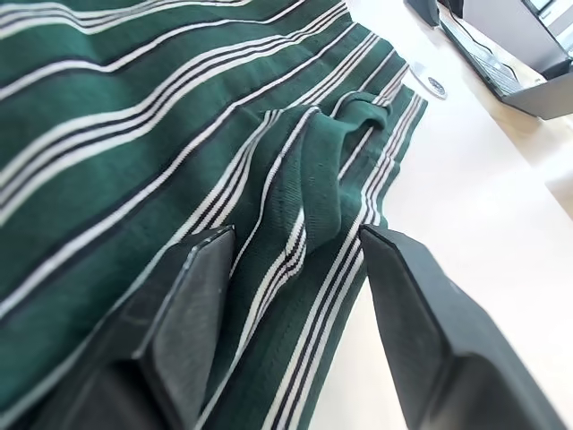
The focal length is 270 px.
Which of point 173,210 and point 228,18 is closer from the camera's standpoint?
point 173,210

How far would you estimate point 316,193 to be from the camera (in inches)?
4.18

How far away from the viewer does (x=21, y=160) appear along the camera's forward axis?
75 mm

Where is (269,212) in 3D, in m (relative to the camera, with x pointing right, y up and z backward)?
(-0.007, 0.005, -0.096)

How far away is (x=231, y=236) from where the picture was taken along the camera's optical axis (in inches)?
3.59

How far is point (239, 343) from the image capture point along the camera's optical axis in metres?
0.09

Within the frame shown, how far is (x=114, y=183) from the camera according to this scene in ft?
0.28

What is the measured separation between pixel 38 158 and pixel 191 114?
53mm

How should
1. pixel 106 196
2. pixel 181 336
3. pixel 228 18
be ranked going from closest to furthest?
1. pixel 181 336
2. pixel 106 196
3. pixel 228 18

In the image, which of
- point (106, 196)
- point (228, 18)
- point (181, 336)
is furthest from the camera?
point (228, 18)

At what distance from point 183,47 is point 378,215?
0.390ft

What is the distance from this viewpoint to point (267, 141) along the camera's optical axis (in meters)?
0.11

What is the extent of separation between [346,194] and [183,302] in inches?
3.58

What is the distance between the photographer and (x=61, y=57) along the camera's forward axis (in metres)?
0.09

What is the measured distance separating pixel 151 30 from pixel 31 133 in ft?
0.24

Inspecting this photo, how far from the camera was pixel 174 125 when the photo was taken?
0.10 meters

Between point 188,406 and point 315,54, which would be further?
point 315,54

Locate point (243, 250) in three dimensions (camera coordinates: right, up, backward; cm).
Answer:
(-1.7, -0.9, -9.7)

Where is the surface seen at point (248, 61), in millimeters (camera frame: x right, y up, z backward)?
(-22, 88, -145)

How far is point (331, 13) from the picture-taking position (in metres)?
0.24

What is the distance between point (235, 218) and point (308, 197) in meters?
0.03

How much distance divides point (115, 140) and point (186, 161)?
0.90 inches

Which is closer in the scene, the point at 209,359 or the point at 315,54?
the point at 209,359
